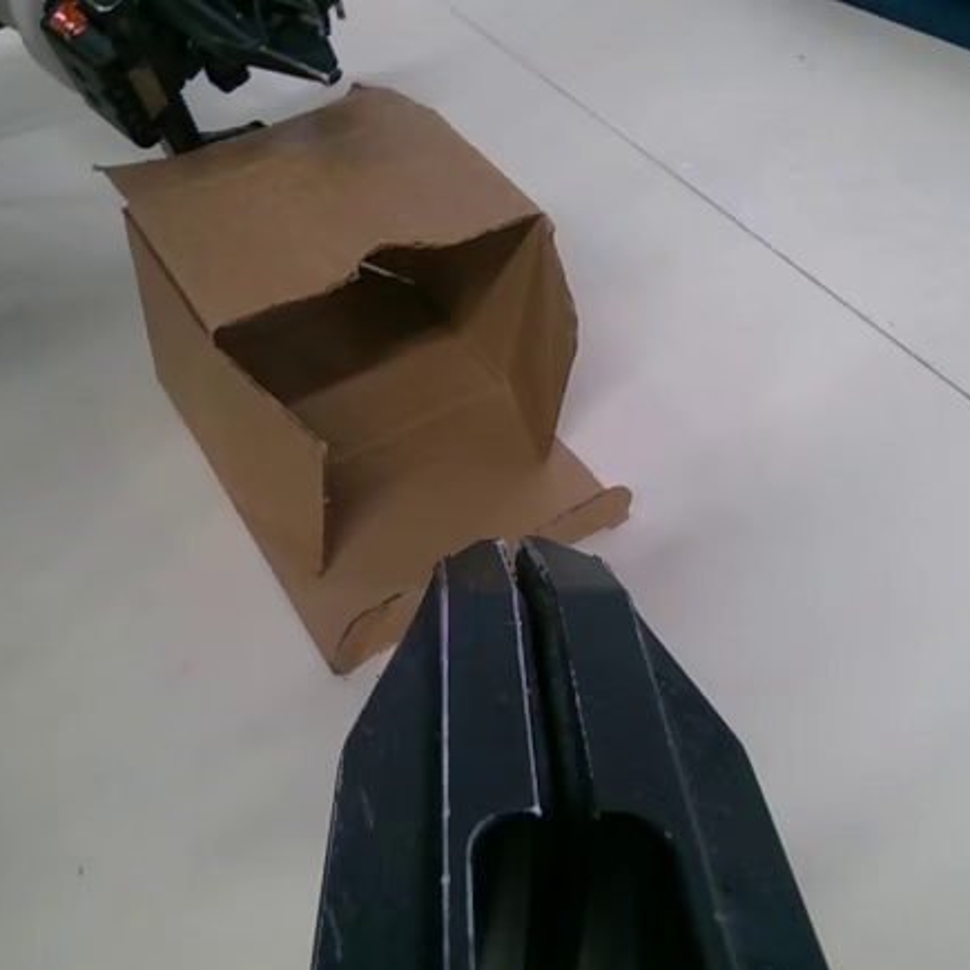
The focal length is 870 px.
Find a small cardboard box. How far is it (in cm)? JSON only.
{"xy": [279, 255], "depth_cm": 22.9}
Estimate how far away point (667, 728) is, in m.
0.066
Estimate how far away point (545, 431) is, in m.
0.265
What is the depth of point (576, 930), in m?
0.063
